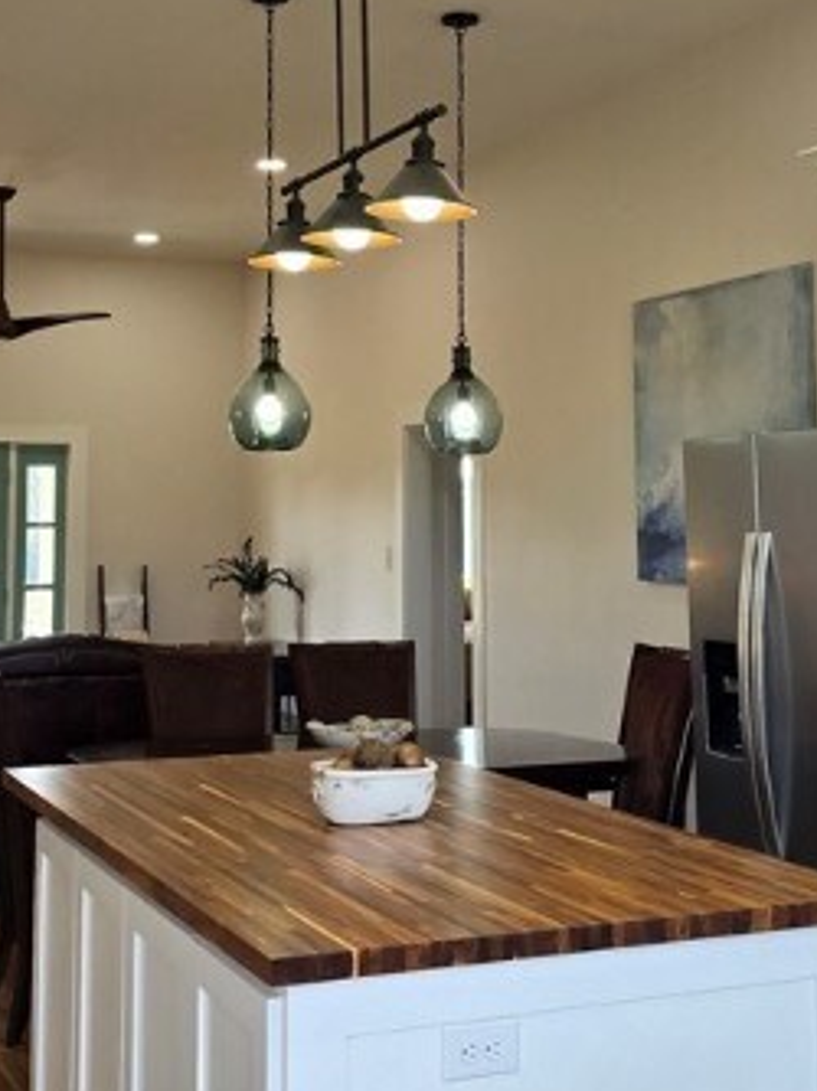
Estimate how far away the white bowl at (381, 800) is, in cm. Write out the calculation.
Edge pixels: (311, 794), (435, 794)
Actual size ~ 23.5 cm
Size in the image = 435 - 311 = 124 px
Focal length ~ 1580 px
Distance from the camera = focal length * actual size / size in the image = 1580 * 23.5 / 124 = 299.4 cm
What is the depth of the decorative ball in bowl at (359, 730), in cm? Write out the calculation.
Edge pixels: (307, 736), (413, 727)
Actual size ~ 21.5 cm
Size in the image = sqrt((413 - 307)**2 + (736 - 727)**2) = 106 px
Distance from the camera = focal length * actual size / size in the image = 1580 * 21.5 / 106 = 320.5 cm
